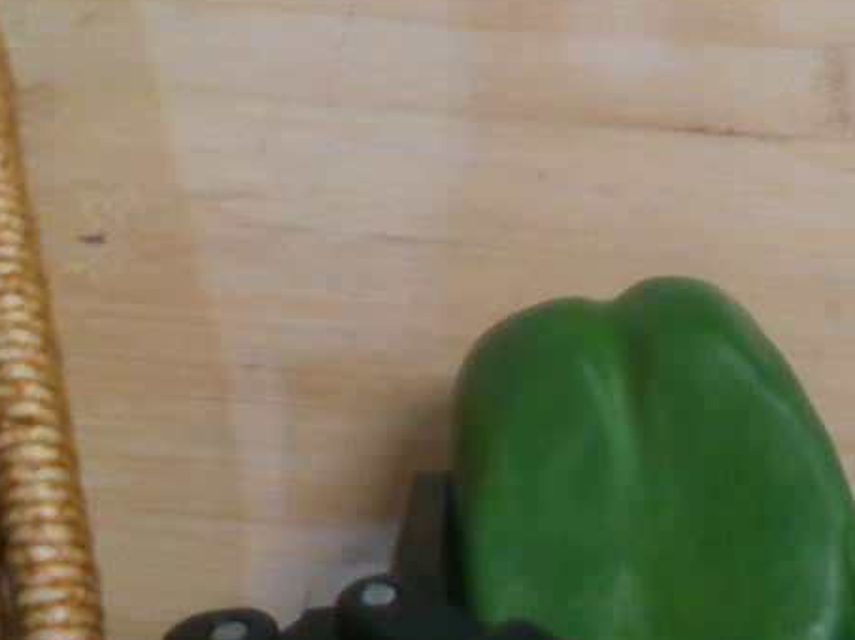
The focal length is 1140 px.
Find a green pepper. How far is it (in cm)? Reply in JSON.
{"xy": [663, 474], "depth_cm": 17.1}
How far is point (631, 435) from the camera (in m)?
0.173
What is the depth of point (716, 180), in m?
0.255
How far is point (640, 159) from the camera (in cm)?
25.6
